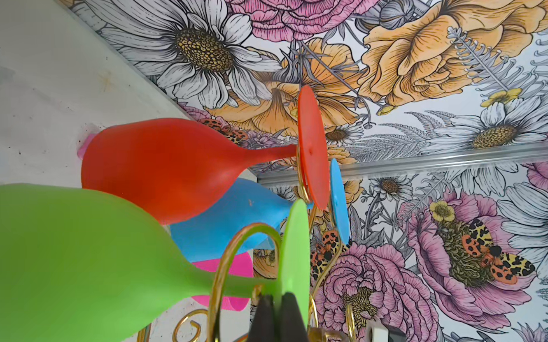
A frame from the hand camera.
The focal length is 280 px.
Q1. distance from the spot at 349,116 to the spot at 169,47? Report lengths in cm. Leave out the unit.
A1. 41.1

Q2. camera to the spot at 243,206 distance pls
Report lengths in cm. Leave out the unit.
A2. 27.4

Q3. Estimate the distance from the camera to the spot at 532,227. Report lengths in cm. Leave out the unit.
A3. 71.1

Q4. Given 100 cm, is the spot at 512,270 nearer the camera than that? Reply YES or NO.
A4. YES

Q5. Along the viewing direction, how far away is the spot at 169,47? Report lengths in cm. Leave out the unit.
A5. 46.8

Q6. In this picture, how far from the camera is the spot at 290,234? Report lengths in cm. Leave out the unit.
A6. 10.7

